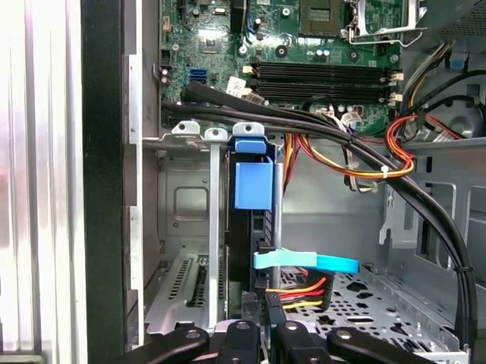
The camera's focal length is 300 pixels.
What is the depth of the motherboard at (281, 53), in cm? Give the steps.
Real size ≈ 23.1 cm
Edges: (160, 33), (390, 72)
Size in pixels = sqrt((390 - 160)^2 + (72 - 33)^2) = 233 px
Depth = focal length * real size / size in pixels = 300 * 23.1 / 233 = 29.7 cm
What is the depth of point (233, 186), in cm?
17.1
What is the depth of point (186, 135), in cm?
16.9
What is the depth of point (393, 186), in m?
0.241
